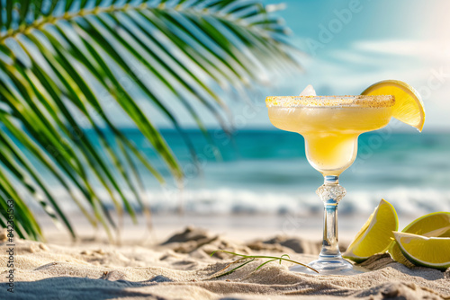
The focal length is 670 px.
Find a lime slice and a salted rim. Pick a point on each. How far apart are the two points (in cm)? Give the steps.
Lime slice: pixel (374, 233), depth ≈ 61.9 cm
Salted rim: pixel (331, 101), depth ≈ 57.6 cm
Gap across the image ≈ 12.9 cm
Depth gap = 61.9 - 57.6 = 4.3 cm
Total distance = √(gap across the image² + depth gap²) = √(12.9² + 4.3²) = 13.6 cm
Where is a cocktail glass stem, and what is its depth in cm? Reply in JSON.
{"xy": [330, 228], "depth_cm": 60.0}
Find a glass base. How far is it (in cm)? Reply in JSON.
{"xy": [329, 267], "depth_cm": 58.5}
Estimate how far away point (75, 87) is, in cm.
53.1
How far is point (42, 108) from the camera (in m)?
0.538
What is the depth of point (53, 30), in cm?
54.9
